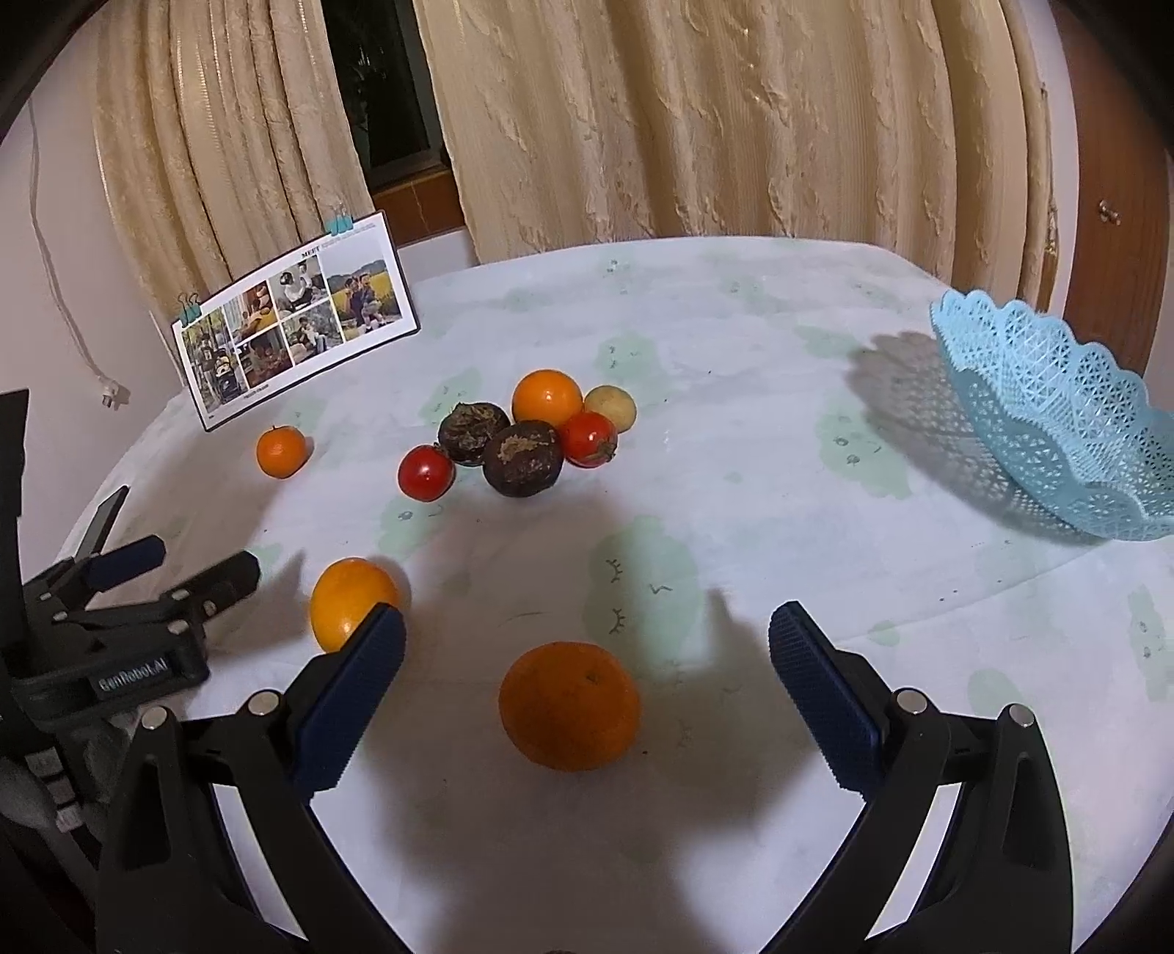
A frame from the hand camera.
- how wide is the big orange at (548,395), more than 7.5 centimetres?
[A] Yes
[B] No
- B
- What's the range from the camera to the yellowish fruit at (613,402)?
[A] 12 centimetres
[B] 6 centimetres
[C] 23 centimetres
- C
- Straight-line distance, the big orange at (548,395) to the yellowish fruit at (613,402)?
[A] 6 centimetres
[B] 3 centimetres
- B
